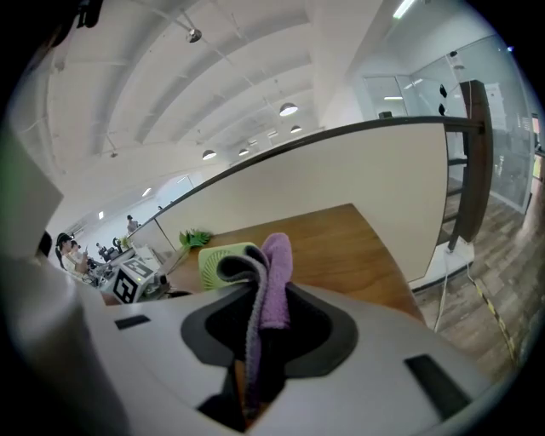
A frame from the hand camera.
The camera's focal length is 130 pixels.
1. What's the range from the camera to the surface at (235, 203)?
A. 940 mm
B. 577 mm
B.
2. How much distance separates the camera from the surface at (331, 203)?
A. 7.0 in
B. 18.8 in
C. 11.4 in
B.
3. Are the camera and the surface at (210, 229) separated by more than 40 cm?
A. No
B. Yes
B.
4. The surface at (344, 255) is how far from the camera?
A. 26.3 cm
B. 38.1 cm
A.
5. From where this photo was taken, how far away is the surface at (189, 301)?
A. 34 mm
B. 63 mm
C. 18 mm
B.
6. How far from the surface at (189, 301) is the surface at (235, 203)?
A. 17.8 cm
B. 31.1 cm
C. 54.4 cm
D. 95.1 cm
C.
